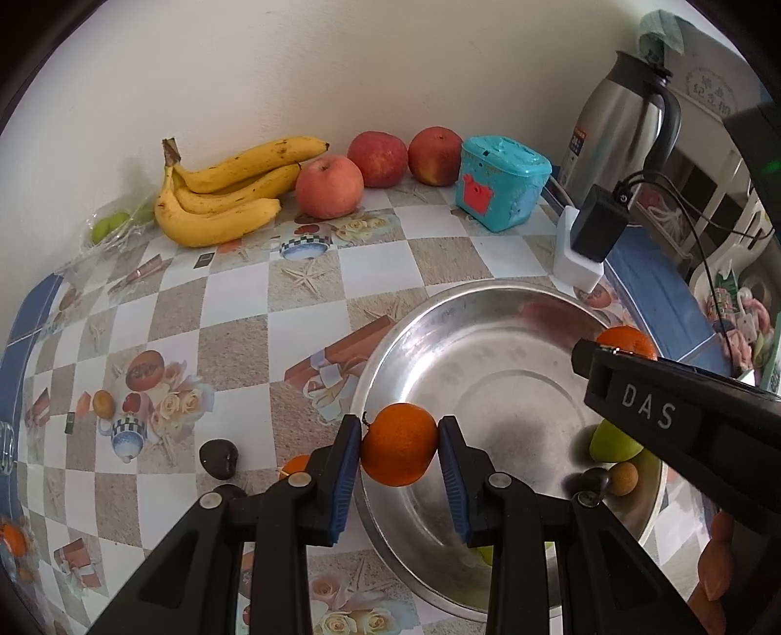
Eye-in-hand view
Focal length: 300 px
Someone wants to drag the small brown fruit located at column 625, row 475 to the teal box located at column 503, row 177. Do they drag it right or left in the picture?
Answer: left
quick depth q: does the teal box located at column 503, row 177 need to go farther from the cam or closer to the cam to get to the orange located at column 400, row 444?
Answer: closer
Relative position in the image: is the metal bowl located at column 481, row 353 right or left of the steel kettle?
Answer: left
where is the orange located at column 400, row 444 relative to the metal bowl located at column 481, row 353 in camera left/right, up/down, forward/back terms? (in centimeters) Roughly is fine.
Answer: left: 6 cm, down: 3 cm, back: 11 cm
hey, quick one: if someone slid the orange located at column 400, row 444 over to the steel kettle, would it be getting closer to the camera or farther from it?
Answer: farther
